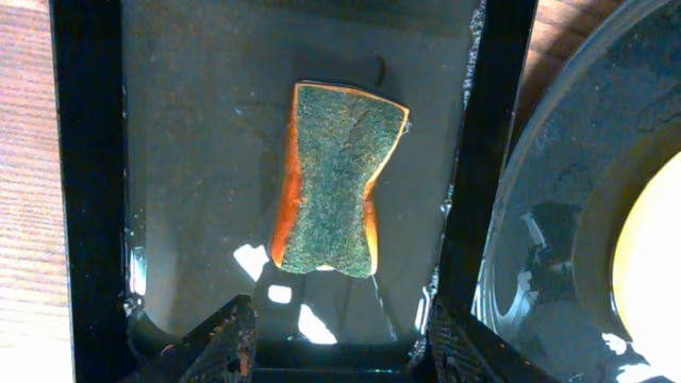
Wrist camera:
Depth comparison of the point at (x=205, y=78) and the point at (x=401, y=307): the farther is the point at (x=401, y=307).
The distance from the camera to the point at (x=86, y=249) comes out to 15.4 centimetres.
The straight-line distance between the point at (x=401, y=307) and the point at (x=86, y=249) is 16.8 centimetres.
